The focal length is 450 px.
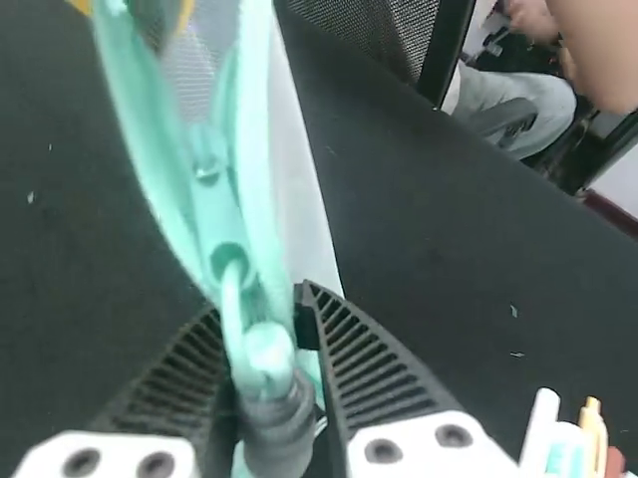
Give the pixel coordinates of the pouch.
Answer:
(204,129)

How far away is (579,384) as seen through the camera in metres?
0.30

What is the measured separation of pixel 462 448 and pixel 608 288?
1.147ft

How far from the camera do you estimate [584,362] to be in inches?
12.15

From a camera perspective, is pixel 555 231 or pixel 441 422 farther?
pixel 555 231

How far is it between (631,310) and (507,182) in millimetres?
139

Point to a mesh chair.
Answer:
(399, 41)

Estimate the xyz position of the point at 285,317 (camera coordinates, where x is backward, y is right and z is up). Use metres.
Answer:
(-0.112, -0.007, -0.021)

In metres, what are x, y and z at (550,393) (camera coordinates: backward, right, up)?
(-0.287, 0.150, -0.101)

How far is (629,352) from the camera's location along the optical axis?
0.32 m

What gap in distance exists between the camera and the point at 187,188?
0.11 metres

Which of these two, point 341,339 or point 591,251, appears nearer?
point 341,339

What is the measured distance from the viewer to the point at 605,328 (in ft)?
1.09

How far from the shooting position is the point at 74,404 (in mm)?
218

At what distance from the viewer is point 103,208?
28.5 centimetres

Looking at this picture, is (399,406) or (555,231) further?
(555,231)

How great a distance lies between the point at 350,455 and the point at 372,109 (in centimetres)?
38.5

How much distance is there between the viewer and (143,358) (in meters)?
0.24

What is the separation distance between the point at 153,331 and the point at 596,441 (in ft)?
0.88
